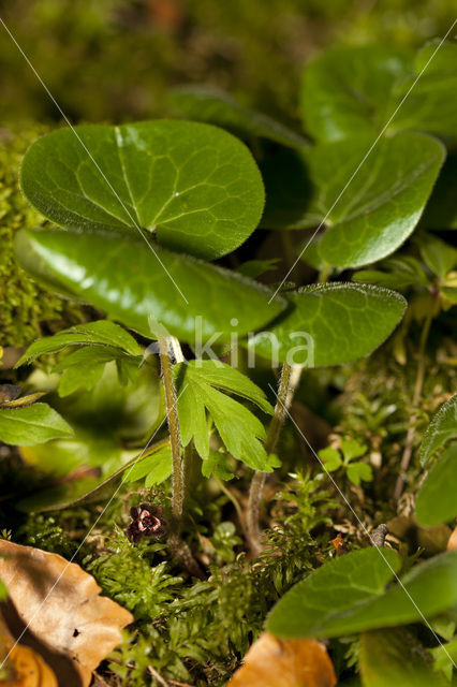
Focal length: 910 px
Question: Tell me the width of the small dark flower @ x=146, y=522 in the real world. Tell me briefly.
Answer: Approximately 1.0 cm.

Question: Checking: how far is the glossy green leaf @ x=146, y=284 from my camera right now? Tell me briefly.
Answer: About 19.0 cm from the camera.

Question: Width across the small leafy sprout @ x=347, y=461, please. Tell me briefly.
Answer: Close to 1.1 cm.

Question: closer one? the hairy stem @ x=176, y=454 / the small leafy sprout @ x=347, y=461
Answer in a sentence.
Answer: The hairy stem is in front.

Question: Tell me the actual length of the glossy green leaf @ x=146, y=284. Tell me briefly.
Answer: Best guess, 5.6 cm.

